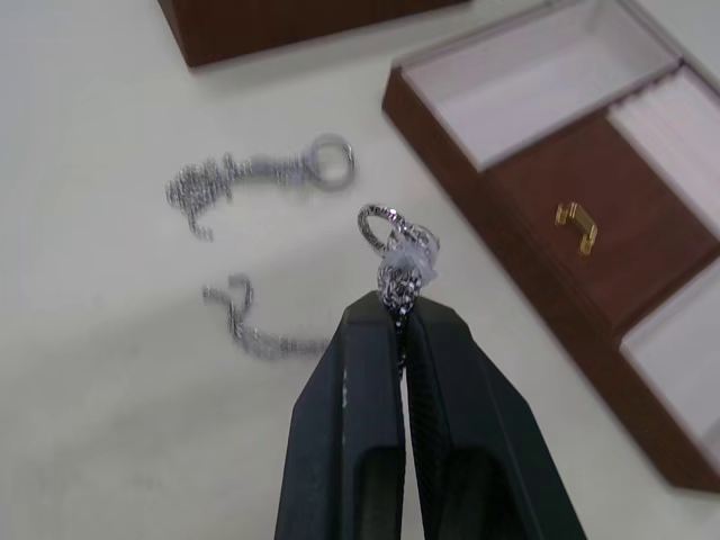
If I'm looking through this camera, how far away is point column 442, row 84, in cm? Looks like 23.6cm.
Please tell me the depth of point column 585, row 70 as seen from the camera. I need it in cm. Roughly 25.8cm.
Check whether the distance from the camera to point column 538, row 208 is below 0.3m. yes
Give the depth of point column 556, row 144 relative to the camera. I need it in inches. About 7.8in from the camera.
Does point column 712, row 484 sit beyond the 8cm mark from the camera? yes
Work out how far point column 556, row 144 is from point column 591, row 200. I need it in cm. Roughly 3.0cm in a straight line.
